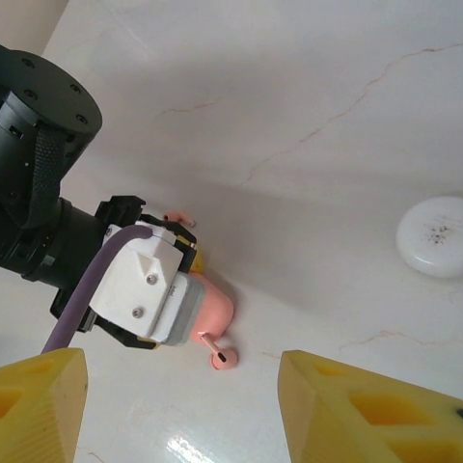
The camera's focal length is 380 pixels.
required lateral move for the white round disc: Right.
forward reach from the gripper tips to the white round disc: 12.7cm.
